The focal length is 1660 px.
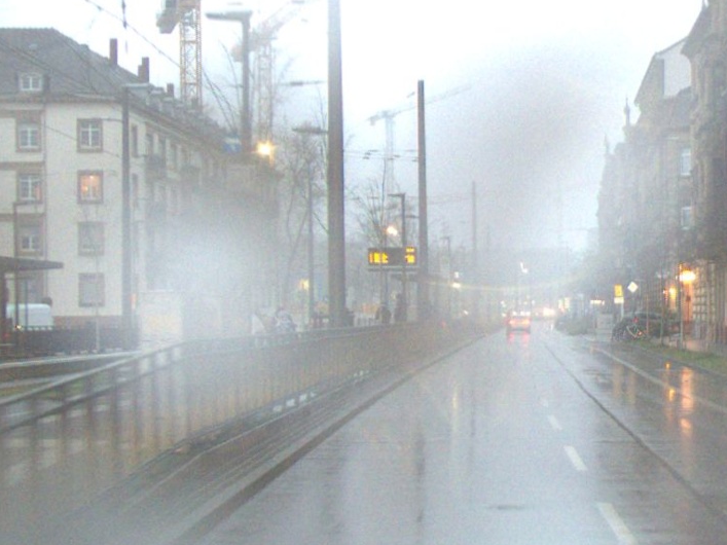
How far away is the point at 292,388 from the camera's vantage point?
72.2ft

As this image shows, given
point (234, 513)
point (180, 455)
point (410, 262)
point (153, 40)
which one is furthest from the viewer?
point (410, 262)

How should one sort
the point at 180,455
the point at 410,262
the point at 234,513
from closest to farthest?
the point at 234,513 → the point at 180,455 → the point at 410,262

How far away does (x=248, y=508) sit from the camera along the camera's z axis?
13.7 meters

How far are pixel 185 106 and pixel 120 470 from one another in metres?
8.57

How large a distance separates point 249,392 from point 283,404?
2578 millimetres

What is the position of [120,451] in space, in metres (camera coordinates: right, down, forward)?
(-1.70, 1.21, 11.85)

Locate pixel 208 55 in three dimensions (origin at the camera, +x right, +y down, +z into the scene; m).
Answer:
(-1.81, -2.44, 19.81)

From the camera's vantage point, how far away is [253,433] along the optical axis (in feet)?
59.1

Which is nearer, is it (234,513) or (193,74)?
(234,513)

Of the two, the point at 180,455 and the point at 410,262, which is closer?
the point at 180,455

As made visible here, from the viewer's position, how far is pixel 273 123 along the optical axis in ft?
65.3

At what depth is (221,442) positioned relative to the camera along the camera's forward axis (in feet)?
52.7

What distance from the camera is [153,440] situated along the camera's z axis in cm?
1308

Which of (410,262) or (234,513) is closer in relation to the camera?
(234,513)

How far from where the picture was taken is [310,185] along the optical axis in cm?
1987

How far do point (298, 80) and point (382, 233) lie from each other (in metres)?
28.0

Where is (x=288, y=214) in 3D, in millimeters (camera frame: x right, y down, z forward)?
(-889, -660, 19965)

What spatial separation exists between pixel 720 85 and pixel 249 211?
191 ft

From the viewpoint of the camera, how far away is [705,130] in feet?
244

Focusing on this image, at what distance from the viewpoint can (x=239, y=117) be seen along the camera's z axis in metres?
19.9

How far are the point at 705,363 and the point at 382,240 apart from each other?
534 inches

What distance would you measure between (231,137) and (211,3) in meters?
1.49
